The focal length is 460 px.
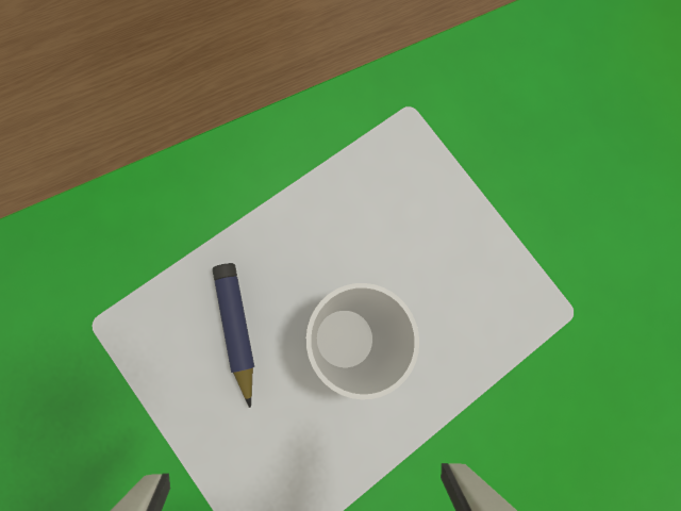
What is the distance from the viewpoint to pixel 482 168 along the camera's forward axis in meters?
0.401

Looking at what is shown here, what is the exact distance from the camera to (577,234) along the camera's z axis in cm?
40.4

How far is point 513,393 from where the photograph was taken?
37.2 cm

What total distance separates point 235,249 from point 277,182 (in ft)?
0.213

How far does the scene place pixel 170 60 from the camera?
122.2cm

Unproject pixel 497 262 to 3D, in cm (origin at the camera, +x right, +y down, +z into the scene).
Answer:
(12.8, 0.6, 38.8)

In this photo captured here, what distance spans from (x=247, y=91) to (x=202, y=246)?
1.001 metres

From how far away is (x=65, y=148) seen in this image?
114.0cm

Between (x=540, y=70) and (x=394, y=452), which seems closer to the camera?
(x=394, y=452)

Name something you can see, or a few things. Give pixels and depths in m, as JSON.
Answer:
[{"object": "cup", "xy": [362, 341], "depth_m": 0.356}, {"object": "marker", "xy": [234, 327], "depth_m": 0.330}]

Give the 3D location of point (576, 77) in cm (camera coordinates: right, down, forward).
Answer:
(21.0, -16.0, 43.0)

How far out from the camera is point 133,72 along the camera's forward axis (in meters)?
1.201

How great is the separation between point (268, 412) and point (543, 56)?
38.8 cm

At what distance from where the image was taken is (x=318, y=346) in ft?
1.151

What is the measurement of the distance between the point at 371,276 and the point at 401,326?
0.242 feet

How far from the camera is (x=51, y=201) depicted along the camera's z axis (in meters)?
0.343
